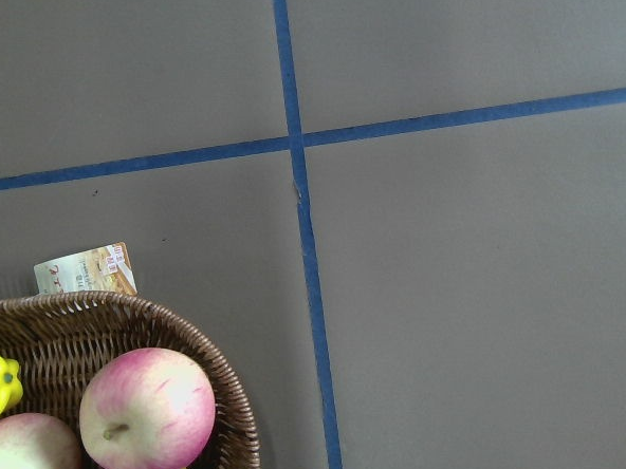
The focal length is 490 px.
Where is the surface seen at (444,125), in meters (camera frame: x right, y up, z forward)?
(0.096, 0.080, 0.355)

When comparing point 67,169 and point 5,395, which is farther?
point 67,169

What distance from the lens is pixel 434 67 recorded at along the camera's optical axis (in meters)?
0.354

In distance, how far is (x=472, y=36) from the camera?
35.2 centimetres

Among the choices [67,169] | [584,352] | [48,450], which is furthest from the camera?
[67,169]

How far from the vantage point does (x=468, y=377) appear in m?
0.358

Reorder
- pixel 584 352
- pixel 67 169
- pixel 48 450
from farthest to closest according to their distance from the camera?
pixel 67 169 → pixel 584 352 → pixel 48 450

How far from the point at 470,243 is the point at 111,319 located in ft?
0.872

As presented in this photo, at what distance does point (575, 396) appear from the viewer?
352mm

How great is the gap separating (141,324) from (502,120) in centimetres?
29.9

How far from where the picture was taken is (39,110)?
381 mm

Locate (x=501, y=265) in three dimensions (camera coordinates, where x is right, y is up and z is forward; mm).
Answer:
(136, -23, 354)

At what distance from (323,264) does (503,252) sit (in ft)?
0.430

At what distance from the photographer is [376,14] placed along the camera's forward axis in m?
0.357

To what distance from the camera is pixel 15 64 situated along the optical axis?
38.3 cm

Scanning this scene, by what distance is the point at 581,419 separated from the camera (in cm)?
35.1

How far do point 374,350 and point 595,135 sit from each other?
8.69 inches

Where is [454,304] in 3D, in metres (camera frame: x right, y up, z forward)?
(0.103, -0.051, 0.357)

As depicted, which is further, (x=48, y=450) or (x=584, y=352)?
(x=584, y=352)

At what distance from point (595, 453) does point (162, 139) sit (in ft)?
1.291

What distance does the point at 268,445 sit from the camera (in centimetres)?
37.0

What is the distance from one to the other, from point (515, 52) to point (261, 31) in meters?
0.186
